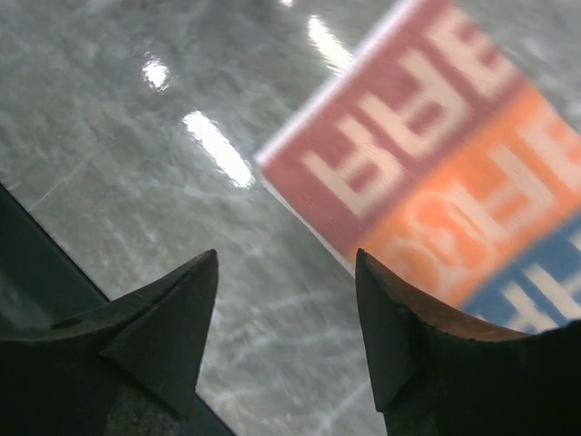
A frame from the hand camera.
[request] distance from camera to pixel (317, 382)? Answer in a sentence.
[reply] The estimated depth of pixel (317, 382) from the camera is 231 millimeters.
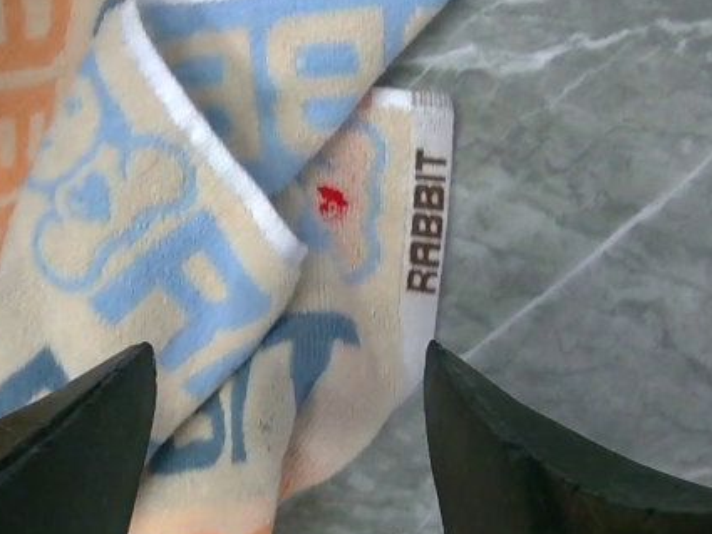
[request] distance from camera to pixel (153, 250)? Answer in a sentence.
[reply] The estimated depth of pixel (153, 250) from the camera is 171 millimeters.
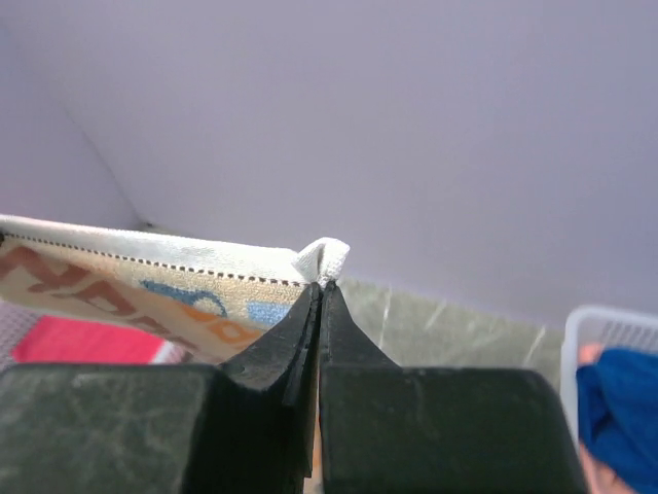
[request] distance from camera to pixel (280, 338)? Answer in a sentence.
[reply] The estimated depth of pixel (280, 338) from the camera is 94 millimeters.
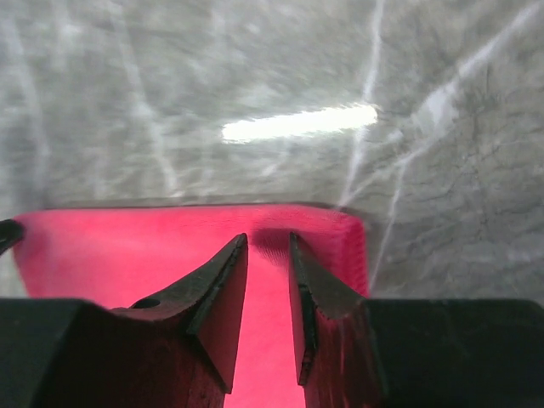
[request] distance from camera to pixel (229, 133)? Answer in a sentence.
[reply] The estimated depth of pixel (229, 133) from the camera is 167 millimeters.
